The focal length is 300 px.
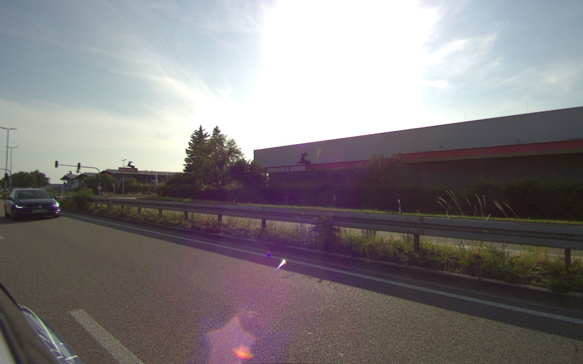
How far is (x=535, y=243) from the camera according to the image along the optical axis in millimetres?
4222

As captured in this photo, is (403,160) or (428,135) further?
(428,135)

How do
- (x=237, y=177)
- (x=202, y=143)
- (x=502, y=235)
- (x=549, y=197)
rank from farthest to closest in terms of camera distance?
(x=202, y=143) > (x=237, y=177) > (x=549, y=197) > (x=502, y=235)

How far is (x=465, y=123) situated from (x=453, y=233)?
34.0 m

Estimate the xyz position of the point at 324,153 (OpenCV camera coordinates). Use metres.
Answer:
(5.71, -4.15, 46.13)

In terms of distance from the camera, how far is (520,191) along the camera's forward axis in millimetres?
22184

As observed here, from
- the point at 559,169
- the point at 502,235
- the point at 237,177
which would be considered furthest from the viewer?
the point at 237,177

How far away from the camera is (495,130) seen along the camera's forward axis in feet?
104

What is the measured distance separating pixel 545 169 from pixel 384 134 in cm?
1682

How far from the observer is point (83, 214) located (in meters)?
16.5

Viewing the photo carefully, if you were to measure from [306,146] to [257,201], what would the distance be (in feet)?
41.3

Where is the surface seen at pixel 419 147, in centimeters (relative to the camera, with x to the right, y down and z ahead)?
(1609, -394, 3674)

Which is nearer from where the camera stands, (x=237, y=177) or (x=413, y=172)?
(x=413, y=172)

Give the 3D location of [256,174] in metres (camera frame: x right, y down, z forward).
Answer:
(-4.40, -0.88, 43.28)

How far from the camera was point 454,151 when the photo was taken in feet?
100

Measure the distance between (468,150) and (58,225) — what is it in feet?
107

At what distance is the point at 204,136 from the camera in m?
69.7

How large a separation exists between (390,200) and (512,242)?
991 inches

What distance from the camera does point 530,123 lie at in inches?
1172

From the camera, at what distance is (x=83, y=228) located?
37.0ft

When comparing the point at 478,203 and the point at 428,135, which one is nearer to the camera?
the point at 478,203

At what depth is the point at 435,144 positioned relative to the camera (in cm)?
3554

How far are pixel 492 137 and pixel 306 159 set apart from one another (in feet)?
81.5
